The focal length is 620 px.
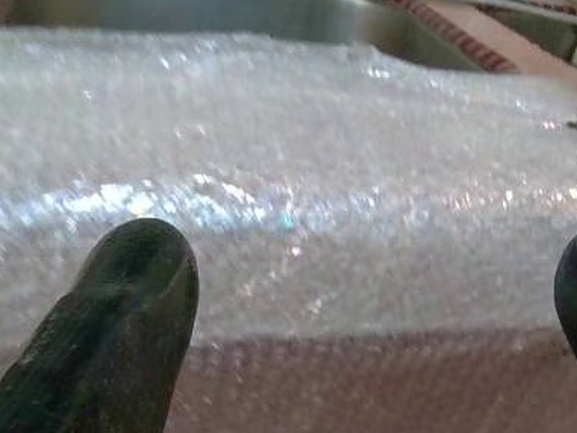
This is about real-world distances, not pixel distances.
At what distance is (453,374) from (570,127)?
0.527ft

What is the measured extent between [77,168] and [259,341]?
0.103 meters

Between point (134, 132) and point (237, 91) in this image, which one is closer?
point (134, 132)

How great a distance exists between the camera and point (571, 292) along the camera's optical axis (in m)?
0.095

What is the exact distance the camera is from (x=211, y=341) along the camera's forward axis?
0.260 m

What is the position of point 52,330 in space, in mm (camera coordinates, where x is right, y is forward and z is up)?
(-27, 71, -13)

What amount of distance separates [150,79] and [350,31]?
0.449 metres

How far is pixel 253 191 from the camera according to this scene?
24.9 cm

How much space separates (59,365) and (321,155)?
214 mm

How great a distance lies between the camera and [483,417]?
0.357 m

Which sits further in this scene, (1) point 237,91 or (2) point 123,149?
(1) point 237,91

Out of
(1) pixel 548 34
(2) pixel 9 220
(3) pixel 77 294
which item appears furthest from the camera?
(1) pixel 548 34

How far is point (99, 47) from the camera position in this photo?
13.57 inches

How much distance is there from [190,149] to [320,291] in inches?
3.24

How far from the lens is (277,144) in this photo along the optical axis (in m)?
0.274

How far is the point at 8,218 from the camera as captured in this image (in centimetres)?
22.6

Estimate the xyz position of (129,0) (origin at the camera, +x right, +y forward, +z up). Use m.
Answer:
(-0.166, 0.658, 0.226)

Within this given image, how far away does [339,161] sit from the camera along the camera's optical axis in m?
0.271

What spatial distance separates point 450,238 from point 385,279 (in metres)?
0.035

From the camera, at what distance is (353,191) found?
259 mm

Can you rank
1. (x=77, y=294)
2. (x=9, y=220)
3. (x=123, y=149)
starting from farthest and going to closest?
(x=123, y=149), (x=9, y=220), (x=77, y=294)

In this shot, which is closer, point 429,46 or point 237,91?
point 237,91

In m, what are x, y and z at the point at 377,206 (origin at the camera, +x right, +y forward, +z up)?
(0.038, 0.260, 0.004)
